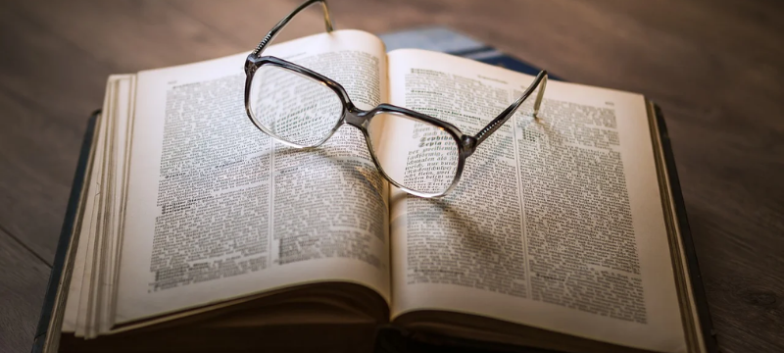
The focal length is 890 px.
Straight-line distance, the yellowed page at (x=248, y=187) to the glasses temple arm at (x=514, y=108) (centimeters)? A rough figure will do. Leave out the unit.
16
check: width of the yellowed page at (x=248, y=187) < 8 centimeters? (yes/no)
No
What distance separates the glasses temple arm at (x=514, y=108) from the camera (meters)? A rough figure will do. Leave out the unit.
0.52
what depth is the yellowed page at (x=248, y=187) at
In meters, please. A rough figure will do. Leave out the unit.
0.51
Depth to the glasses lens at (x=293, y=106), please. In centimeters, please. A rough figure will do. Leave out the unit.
55
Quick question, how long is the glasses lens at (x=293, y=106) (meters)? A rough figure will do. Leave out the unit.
0.06
